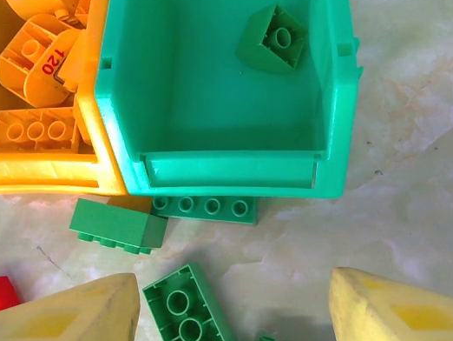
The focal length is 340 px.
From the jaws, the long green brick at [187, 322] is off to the left as seen in the photo.
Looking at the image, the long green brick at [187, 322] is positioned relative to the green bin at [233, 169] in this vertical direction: down.
